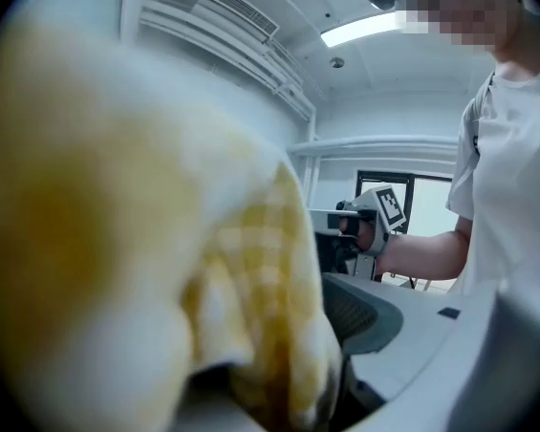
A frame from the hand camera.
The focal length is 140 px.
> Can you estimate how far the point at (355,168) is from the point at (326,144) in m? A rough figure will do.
0.7 meters
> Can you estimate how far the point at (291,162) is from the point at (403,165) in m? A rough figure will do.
2.0 meters
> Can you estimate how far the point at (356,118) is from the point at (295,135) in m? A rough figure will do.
1.2 meters
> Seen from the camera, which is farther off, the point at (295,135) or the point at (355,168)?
the point at (295,135)
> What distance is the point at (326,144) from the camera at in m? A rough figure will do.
2.1 meters
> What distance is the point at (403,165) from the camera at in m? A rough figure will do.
1.7 meters
